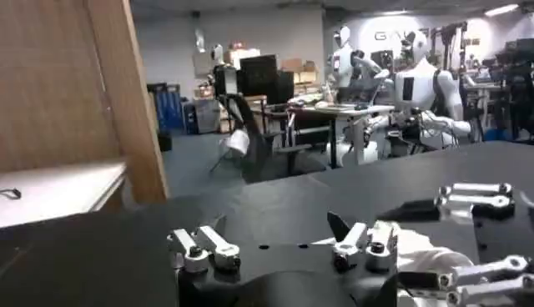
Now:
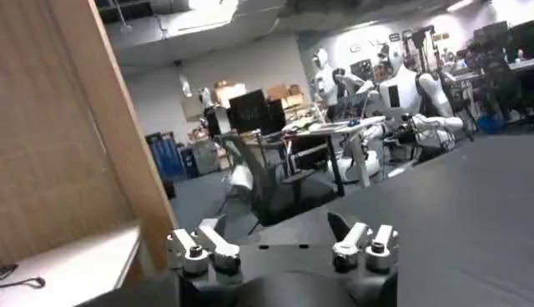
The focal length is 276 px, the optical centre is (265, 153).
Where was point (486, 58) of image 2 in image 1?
[511, 70]
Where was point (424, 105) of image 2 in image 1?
[436, 104]
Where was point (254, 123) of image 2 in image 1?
[261, 90]
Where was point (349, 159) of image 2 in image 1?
[348, 145]
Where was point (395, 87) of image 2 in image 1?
[411, 79]
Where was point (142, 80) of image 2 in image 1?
[155, 25]
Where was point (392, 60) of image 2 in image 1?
[415, 50]
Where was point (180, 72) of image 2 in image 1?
[197, 25]
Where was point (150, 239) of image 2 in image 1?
[135, 179]
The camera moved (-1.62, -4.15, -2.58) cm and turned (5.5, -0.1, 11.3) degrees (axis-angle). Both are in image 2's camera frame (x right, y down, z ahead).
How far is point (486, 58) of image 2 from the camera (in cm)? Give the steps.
In image 1: (511, 70)
Lens distortion: small
Corrected for the turn = (511, 70) rotated by (-5.5, 0.1, -11.3) degrees = (486, 53)
Parallax in y = 53 - 58 = -5 px, too small to triangulate
Estimated depth ≈ 322.1 cm
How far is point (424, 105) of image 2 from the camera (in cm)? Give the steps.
In image 1: (436, 104)
Lens distortion: small
Corrected for the turn = (436, 104) rotated by (-5.5, 0.1, -11.3) degrees = (423, 99)
Parallax in y = 99 - 105 = -6 px, too small to triangulate
Estimated depth ≈ 201.7 cm
